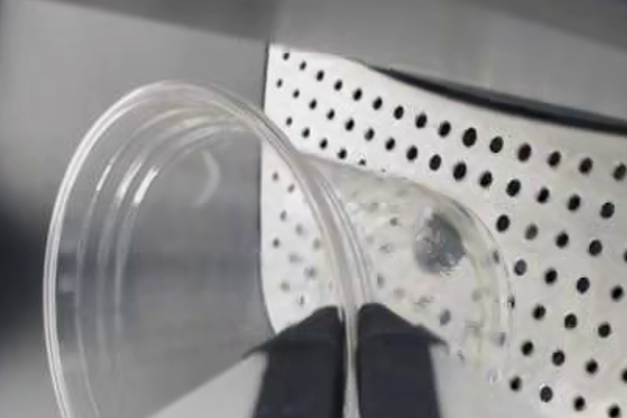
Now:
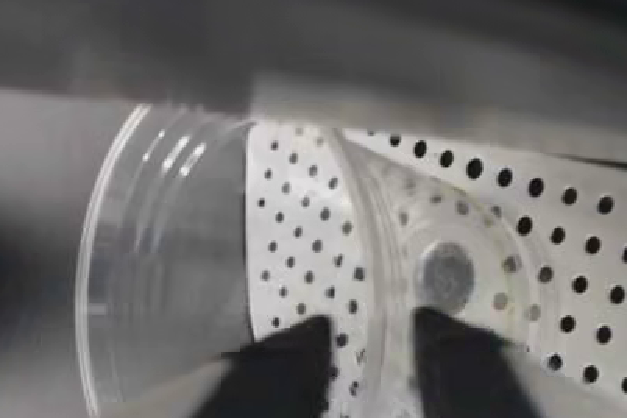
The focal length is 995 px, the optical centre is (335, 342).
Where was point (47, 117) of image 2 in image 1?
[79, 109]
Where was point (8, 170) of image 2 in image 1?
[41, 160]
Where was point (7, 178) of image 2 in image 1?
[39, 167]
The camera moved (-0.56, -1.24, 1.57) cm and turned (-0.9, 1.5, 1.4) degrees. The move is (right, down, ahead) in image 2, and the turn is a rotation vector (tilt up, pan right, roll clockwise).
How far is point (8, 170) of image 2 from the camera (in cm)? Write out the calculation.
In image 1: (41, 160)
Lens distortion: small
Corrected for the turn = (41, 160) rotated by (0.9, -1.5, -1.4) degrees = (7, 150)
Shift in y = 150 - 170 = -20 px
Pixels from centre = 150 - 342 = -192 px
Depth = (focal length * move down - pixels from centre * move ahead) / shift = (995 * (-1.24) - (-192) * 1.57) / (-20) = (-1233.8 - (-301.44)) / (-20) = -932.36 / (-20) = 46.6 cm
